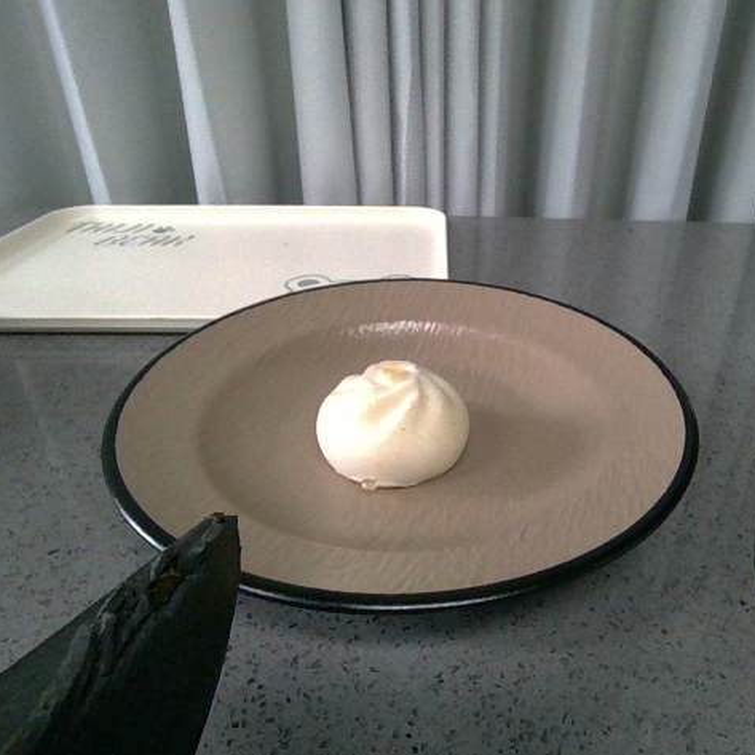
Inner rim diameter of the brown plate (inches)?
8

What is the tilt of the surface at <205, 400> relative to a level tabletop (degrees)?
38

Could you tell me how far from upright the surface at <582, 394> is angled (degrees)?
49

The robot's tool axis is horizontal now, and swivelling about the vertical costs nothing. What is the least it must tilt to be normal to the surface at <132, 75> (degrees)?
2

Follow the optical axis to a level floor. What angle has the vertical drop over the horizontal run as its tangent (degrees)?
29

